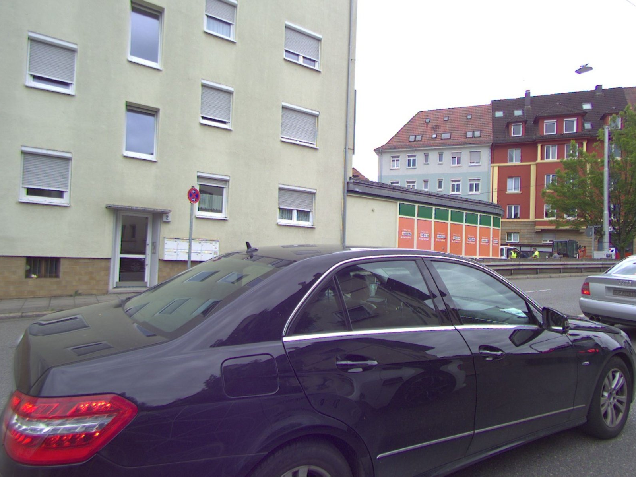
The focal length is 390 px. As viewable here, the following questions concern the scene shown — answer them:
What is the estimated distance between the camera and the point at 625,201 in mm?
25653

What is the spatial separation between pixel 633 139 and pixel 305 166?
71.7 feet

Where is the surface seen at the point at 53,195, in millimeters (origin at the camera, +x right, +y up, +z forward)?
(-7143, 1104, 10415)

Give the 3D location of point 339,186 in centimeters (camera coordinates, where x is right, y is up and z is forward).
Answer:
(86, 199, 1564)

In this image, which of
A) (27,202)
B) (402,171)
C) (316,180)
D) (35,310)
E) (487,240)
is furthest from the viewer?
(402,171)

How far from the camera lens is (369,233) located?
16620mm

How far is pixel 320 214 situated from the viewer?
15.1m

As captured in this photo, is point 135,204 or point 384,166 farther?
point 384,166

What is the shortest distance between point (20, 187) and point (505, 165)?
4969cm

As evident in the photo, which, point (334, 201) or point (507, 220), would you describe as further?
point (507, 220)

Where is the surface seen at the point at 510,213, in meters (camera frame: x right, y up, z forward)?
(23.39, 2.92, 48.20)

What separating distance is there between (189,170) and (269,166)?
288cm

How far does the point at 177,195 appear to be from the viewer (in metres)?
12.1

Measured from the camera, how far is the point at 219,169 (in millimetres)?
12885

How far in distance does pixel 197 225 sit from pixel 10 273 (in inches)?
195

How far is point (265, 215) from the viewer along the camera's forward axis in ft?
45.3

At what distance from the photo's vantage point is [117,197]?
1118 cm

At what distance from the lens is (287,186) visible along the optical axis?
14.4 metres

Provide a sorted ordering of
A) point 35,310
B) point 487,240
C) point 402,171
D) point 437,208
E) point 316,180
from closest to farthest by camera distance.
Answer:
point 35,310 < point 316,180 < point 437,208 < point 487,240 < point 402,171

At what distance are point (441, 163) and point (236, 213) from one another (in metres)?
42.9

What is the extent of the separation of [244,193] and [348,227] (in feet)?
15.4

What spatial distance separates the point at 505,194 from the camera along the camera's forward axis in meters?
48.2

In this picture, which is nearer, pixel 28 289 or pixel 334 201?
pixel 28 289
